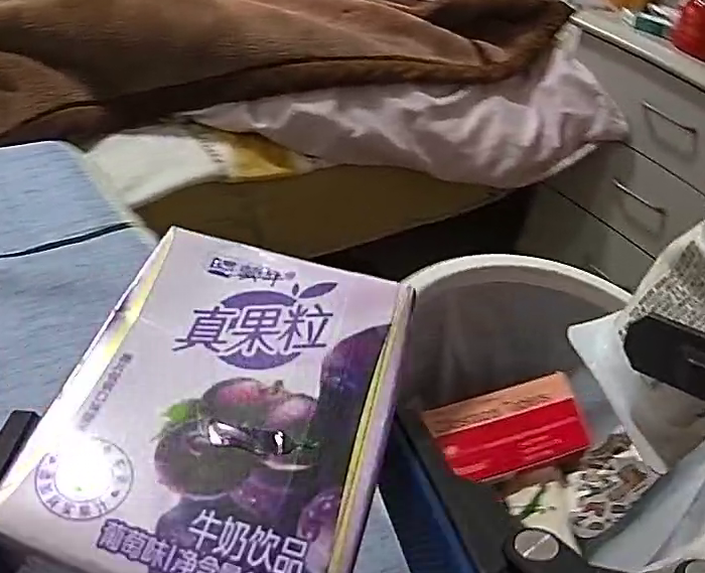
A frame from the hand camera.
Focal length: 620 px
From the lens, the purple grape-milk carton at <220, 454> is about 9 centimetres away.
The distance between the lens and pixel <69, 189> is 39 centimetres.
From where the picture was taken, pixel <356, 436> is about 9 centimetres away.
A string stretched from pixel <652, 202> to the purple grape-milk carton at <220, 454> would measure 95 centimetres.
